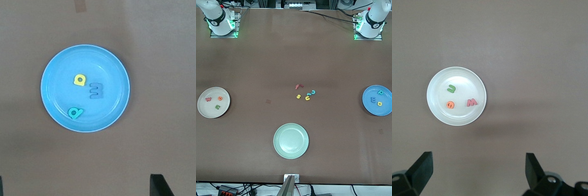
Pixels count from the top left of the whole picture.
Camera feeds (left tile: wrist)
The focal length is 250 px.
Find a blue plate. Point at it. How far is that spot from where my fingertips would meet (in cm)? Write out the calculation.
Where the fingertips would meet: pixel (77, 179), depth: about 16.4 cm
Blue plate: pixel (112, 66), depth: about 56.3 cm
Forward = object depth - fingertip depth = 56.3 - 16.4 = 39.9 cm
Right of the fingertips: about 5.4 cm
Down from the fingertips: about -10.6 cm
Total distance = sqrt(forward^2 + right^2 + down^2) = sqrt(39.9^2 + 5.4^2 + (-10.6)^2) = 41.6 cm
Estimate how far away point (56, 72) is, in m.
0.566
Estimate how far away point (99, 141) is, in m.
0.593
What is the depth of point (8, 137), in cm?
59.7
